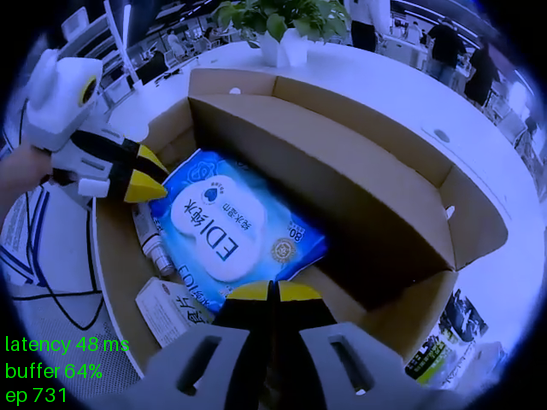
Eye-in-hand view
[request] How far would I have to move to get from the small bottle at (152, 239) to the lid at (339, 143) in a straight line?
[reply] 194 mm.
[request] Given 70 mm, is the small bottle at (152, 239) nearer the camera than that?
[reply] No.
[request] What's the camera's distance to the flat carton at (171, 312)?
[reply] 82 mm.
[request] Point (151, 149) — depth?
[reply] 182 mm.
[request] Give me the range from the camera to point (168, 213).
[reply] 164 mm.
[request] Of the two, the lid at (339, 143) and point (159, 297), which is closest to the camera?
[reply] Point (159, 297).
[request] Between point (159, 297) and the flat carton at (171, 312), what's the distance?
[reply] 13 mm.
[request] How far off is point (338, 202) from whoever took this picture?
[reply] 101 mm.
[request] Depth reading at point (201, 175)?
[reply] 176 mm.
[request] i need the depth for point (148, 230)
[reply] 156 mm.
